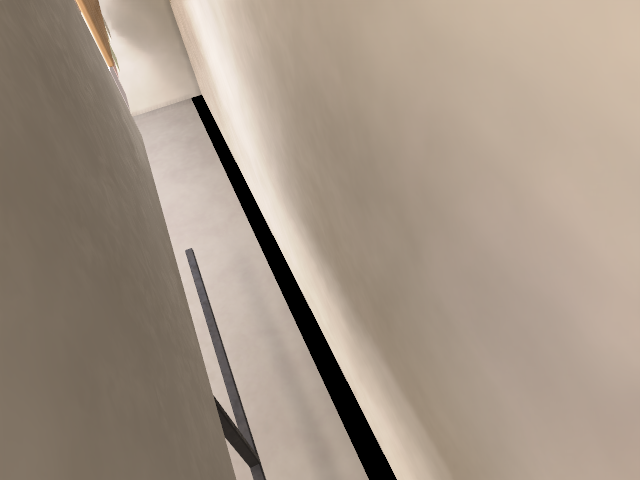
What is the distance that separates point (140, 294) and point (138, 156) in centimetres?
73.2

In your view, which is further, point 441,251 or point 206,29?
point 206,29

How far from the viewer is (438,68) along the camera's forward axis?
44.5 centimetres

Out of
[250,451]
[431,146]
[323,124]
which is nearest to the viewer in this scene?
[431,146]

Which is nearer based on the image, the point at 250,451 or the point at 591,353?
the point at 591,353

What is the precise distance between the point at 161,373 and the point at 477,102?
500 mm

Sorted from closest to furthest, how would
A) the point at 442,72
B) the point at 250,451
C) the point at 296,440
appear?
1. the point at 442,72
2. the point at 250,451
3. the point at 296,440

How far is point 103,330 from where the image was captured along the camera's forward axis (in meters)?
0.444

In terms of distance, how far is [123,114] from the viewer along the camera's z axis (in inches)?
51.45

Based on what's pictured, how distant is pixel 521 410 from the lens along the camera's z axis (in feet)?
1.826

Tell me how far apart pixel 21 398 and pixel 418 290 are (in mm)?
581

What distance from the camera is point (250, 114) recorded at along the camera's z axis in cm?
172.8

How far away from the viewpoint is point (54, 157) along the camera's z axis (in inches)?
20.06

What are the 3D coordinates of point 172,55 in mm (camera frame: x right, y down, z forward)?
(-1208, -1511, 3658)

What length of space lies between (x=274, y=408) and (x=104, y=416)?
175.5 centimetres

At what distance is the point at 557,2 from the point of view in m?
0.292

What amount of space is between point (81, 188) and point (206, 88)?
291.0 centimetres

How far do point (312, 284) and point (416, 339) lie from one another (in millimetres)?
1087

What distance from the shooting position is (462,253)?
545 millimetres

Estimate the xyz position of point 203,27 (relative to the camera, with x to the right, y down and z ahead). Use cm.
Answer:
(-53.9, -98.3, 206.6)

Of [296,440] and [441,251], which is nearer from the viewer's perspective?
[441,251]

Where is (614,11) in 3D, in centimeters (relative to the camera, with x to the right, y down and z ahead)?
(17.1, -13.3, 26.0)

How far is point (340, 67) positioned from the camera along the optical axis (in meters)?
0.686
